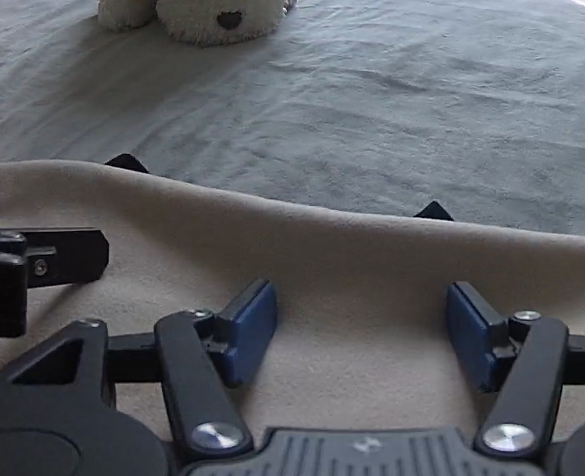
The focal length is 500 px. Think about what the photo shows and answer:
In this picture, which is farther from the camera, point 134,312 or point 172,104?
point 172,104

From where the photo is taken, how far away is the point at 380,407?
12.0 centimetres

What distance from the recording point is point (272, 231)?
0.16 m

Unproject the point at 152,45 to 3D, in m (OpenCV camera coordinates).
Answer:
(-0.126, -0.162, 0.398)

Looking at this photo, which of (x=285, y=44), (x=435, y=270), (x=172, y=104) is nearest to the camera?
(x=435, y=270)

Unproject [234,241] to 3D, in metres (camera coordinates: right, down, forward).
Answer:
(-0.019, 0.001, 0.159)

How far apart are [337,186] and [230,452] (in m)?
0.18

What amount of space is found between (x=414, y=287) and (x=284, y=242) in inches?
1.65

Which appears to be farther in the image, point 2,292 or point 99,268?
point 99,268

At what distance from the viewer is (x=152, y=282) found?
0.512 feet

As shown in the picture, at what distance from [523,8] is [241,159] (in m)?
0.43

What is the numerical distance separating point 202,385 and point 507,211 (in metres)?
0.18

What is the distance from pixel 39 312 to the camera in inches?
5.70

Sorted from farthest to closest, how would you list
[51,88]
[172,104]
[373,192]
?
[51,88], [172,104], [373,192]

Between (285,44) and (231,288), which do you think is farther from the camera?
(285,44)

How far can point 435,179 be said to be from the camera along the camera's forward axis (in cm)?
23.6

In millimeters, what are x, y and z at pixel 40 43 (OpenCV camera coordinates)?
(-262, -183, 429)

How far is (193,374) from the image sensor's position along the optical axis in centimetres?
7.9

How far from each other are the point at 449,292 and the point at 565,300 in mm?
41

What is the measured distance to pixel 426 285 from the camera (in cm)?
14.3

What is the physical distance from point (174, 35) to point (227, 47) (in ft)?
0.19

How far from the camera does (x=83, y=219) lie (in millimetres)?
191

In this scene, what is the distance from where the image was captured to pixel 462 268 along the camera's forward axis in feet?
0.47
